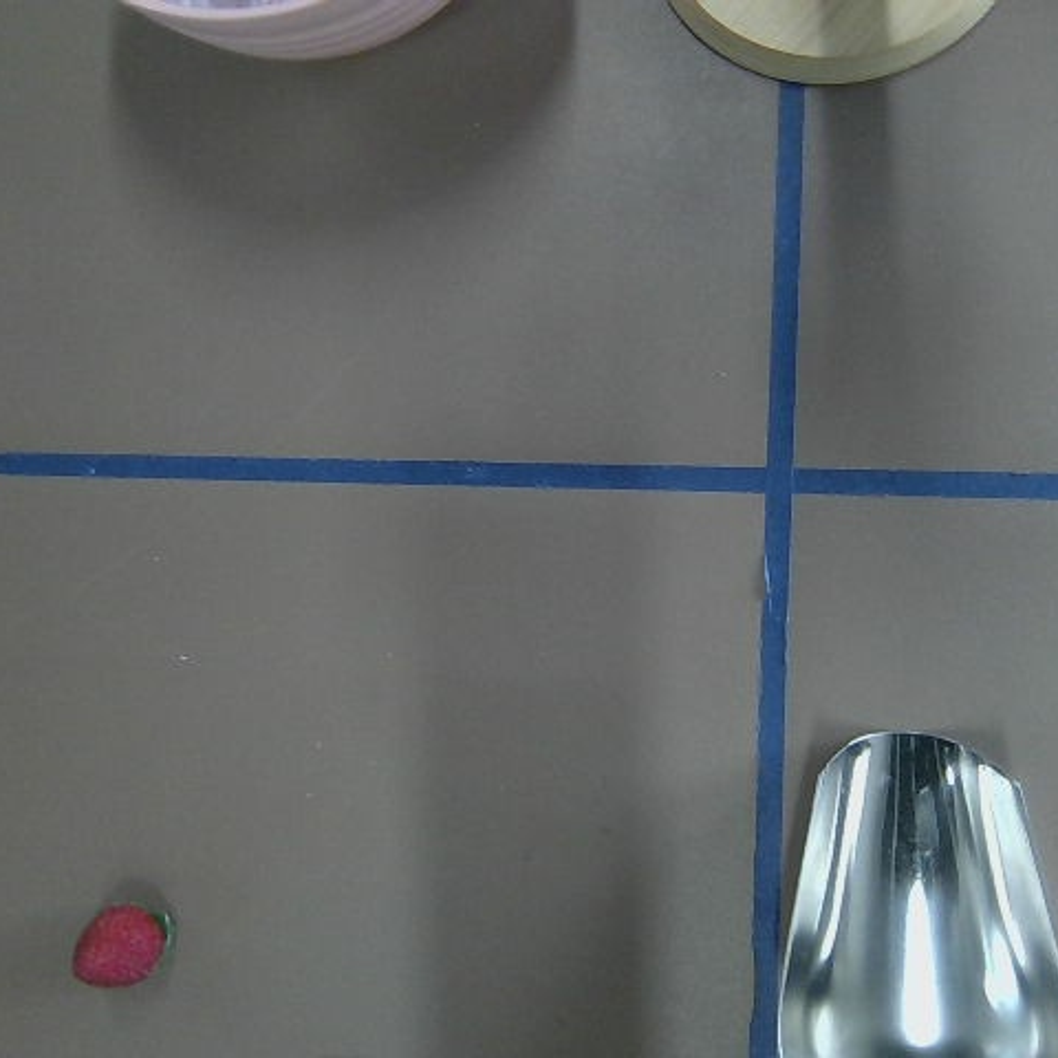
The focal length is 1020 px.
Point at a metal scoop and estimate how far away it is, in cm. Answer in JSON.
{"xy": [924, 953], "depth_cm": 35.6}
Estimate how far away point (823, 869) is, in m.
0.367
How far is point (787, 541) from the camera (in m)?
0.393
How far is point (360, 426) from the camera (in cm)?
41.9
